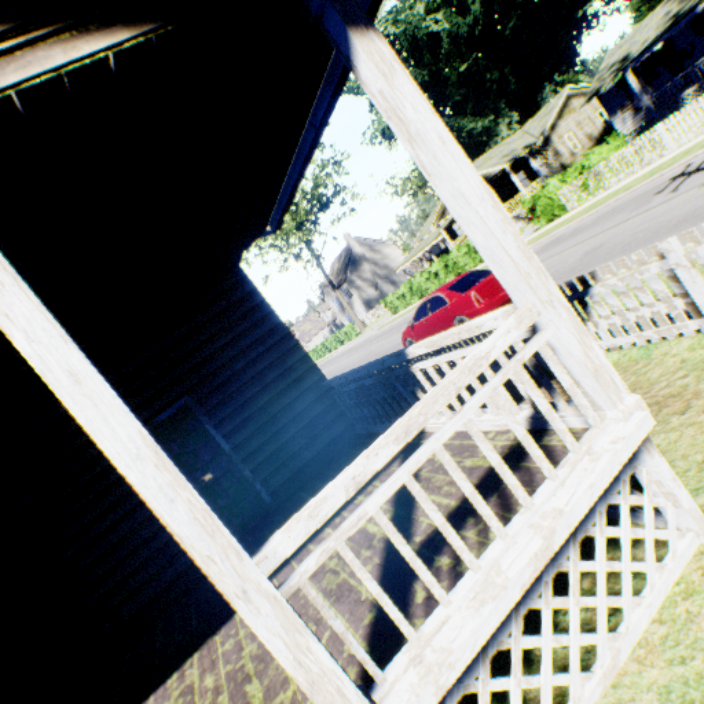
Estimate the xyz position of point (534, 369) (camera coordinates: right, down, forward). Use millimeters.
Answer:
(1386, 143, 3443)

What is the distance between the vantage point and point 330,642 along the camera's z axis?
297cm

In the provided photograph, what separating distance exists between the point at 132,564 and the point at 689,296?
310 inches

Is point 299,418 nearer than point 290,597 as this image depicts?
No

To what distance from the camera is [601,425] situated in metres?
3.01

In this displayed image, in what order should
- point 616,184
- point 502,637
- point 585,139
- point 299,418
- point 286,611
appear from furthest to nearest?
point 585,139
point 616,184
point 299,418
point 502,637
point 286,611

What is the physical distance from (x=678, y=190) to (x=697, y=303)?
975 cm

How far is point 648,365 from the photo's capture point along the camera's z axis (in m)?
5.63

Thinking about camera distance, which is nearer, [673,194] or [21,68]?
[21,68]

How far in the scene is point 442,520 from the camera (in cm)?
248

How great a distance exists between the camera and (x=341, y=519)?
4.77m

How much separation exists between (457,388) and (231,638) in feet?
10.8

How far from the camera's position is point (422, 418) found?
8.30 ft

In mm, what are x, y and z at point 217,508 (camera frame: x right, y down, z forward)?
(-2089, 2431, 6602)

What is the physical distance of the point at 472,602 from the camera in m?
2.38

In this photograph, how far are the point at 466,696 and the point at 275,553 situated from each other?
222 cm

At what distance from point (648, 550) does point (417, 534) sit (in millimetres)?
1556

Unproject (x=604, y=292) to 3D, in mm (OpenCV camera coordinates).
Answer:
(3237, -751, 5895)

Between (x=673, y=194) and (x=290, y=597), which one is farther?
(x=673, y=194)

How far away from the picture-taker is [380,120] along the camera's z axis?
72.5 meters

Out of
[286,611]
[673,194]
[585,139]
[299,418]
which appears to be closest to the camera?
[286,611]

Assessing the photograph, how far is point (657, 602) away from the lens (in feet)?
9.53

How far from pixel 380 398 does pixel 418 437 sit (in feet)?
2.83
